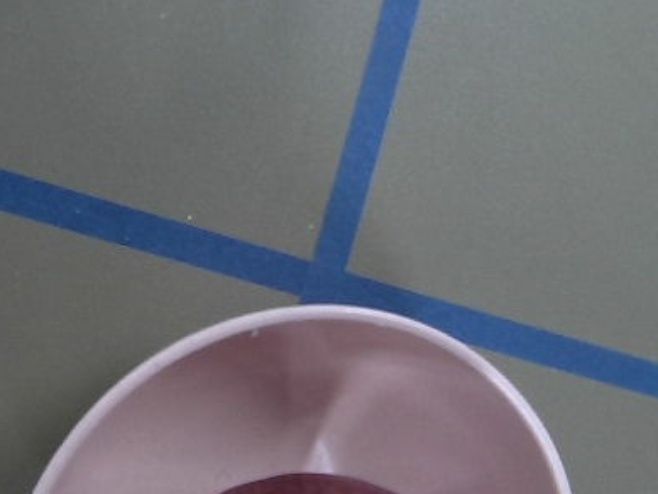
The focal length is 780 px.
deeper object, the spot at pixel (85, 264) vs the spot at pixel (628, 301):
The spot at pixel (628, 301)
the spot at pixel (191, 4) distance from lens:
199 millimetres
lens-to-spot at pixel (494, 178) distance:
226 millimetres
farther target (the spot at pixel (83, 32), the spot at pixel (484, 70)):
The spot at pixel (484, 70)
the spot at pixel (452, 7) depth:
219 millimetres
